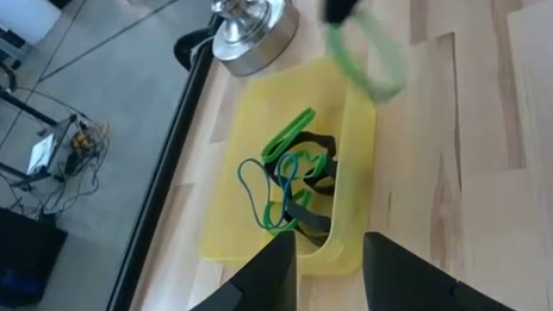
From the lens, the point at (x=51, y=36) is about 215 in away.
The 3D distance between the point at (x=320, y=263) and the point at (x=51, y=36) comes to 247 in.
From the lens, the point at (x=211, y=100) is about 22 in away.
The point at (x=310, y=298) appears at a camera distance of 12 in.
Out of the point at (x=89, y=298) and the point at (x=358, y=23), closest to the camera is the point at (x=358, y=23).
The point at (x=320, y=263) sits 11 in from the camera.
